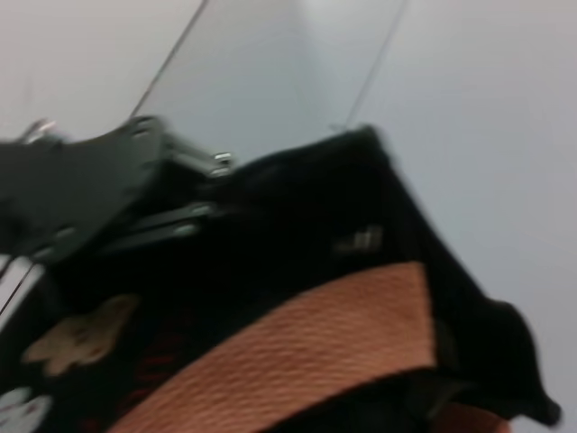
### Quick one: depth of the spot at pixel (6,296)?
809 millimetres

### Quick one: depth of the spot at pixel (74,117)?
841 millimetres

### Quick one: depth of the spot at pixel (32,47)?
768 millimetres

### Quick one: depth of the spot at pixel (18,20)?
746 millimetres

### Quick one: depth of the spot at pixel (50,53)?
792 millimetres

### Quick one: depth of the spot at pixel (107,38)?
853 millimetres

